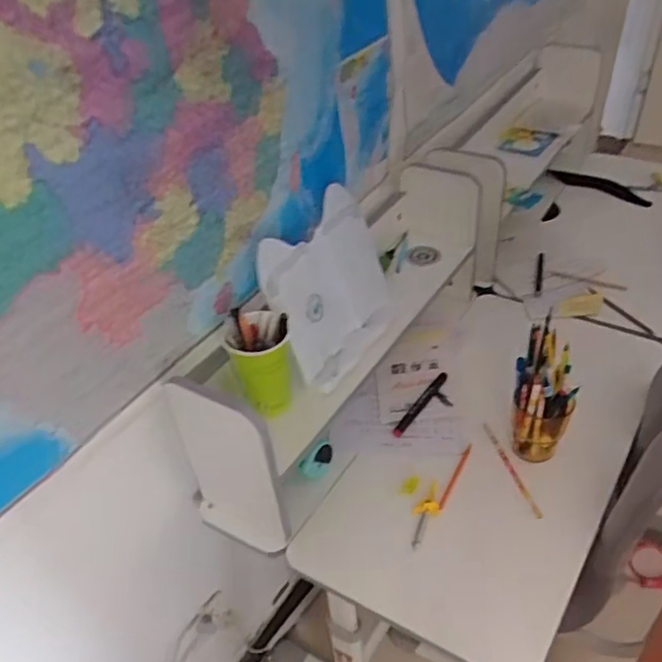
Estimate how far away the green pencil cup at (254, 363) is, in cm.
81.4
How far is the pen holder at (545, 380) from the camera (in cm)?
87.6
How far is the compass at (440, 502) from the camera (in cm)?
89.6
